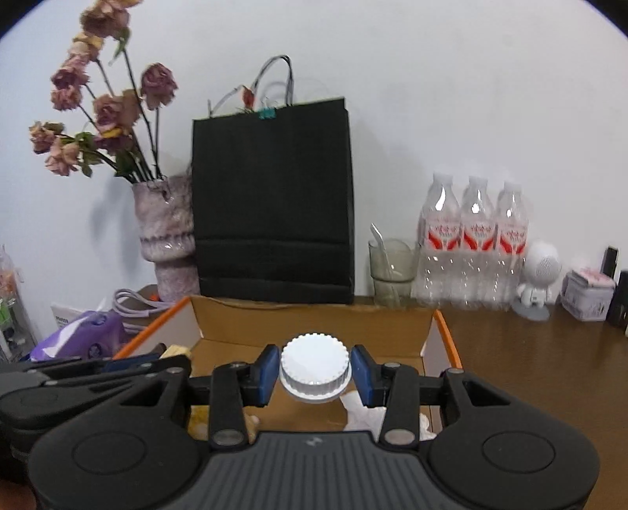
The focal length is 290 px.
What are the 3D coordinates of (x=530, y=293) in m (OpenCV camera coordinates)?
(0.390, 0.020, 0.425)

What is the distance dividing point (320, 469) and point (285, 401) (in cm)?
27.2

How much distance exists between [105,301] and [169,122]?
0.591 meters

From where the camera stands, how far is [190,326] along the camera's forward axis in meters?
0.382

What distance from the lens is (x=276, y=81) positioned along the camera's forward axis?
0.429 meters

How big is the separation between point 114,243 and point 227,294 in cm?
45.2

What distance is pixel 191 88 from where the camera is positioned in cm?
45.7

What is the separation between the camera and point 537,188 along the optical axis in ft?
1.304

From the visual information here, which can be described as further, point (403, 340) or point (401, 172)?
point (401, 172)

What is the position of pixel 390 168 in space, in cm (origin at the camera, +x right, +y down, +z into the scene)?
(12.6, -19.3, 45.5)

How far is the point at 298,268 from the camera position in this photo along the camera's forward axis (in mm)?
431

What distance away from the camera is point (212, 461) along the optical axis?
0.046m

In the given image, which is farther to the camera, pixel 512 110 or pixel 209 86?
pixel 209 86

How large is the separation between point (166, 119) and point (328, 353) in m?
0.612

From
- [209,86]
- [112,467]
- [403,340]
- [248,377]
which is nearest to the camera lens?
[112,467]

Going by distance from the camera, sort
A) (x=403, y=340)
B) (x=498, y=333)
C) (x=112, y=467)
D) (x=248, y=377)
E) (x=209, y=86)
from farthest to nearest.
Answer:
(x=209, y=86), (x=498, y=333), (x=403, y=340), (x=248, y=377), (x=112, y=467)

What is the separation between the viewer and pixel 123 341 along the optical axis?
1.143 ft

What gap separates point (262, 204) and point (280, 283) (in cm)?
12.4

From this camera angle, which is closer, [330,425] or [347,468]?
[347,468]

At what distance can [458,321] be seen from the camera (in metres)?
0.435

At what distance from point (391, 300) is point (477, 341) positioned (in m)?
0.161

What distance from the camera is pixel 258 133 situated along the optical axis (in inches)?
15.04

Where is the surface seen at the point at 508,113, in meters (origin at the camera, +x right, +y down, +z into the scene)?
(0.336, -0.294, 0.361)
